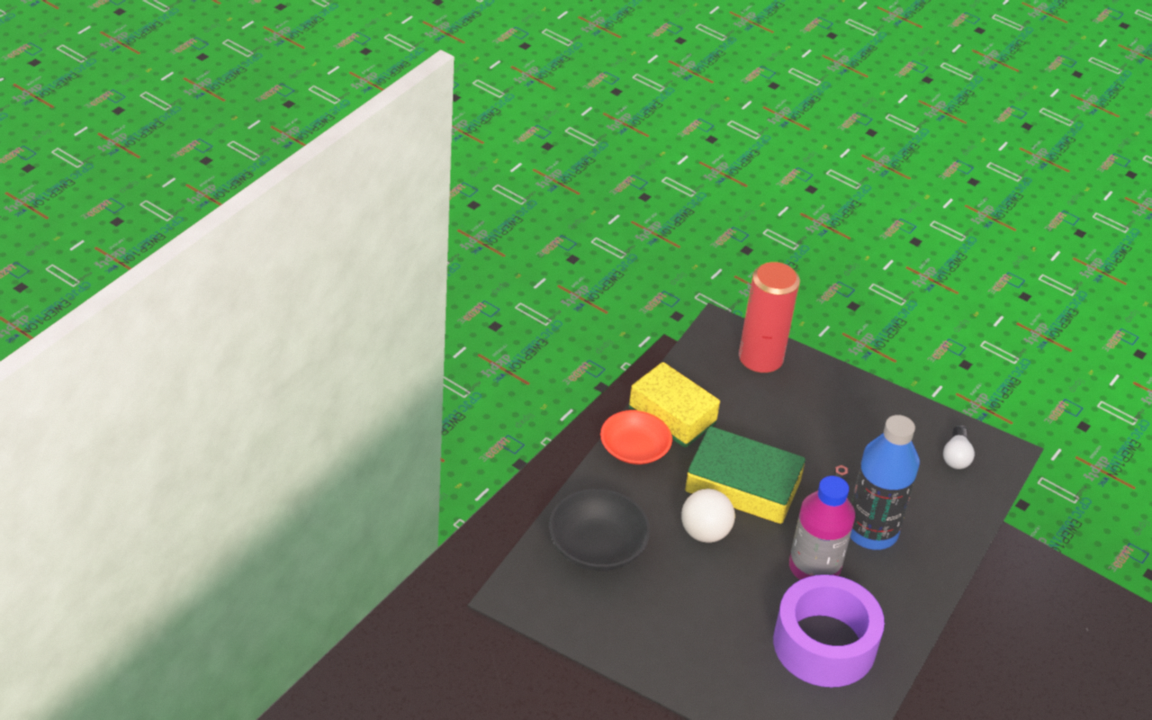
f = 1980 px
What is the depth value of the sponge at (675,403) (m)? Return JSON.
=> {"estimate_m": 2.22}
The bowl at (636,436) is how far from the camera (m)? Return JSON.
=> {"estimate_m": 2.23}
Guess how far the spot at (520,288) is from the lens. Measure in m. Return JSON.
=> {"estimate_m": 3.51}
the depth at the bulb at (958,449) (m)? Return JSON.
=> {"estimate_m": 2.21}
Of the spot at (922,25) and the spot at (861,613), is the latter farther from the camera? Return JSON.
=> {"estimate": false}
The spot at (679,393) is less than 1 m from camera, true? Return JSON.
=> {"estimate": false}
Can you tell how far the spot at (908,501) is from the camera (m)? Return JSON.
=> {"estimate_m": 2.11}
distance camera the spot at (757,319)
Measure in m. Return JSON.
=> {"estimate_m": 2.26}
